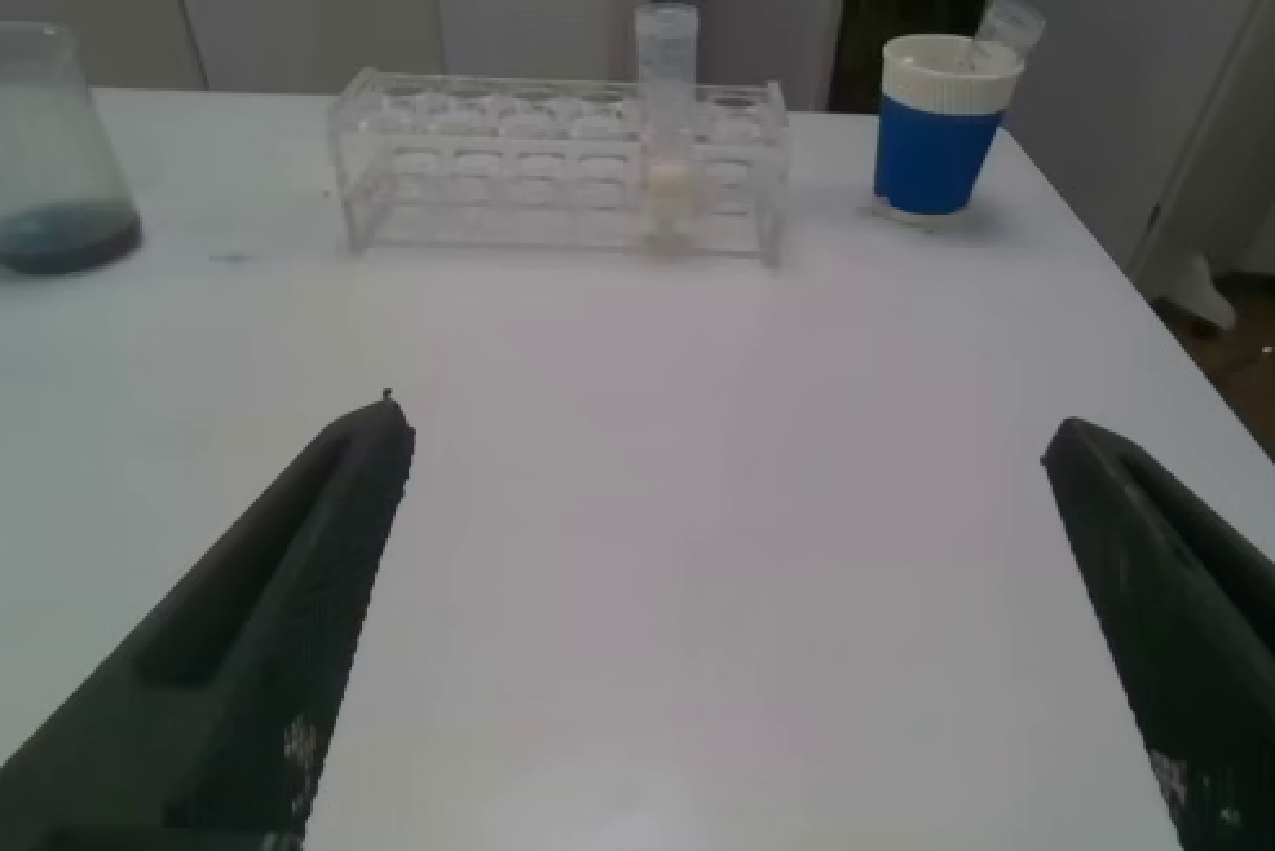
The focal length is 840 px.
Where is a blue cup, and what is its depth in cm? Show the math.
Pixel: (950, 76)
Edge pixels: (879, 122), (995, 132)
Apparent size = √((995 − 879)² + (132 − 122)²) = 116 px
True size ≈ 6.4 cm
Distance from the camera = focal length × true size / apparent size = 840 × 6.4 / 116 = 46.3 cm
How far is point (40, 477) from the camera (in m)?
0.324
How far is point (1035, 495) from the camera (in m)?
0.331
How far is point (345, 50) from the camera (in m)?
1.286
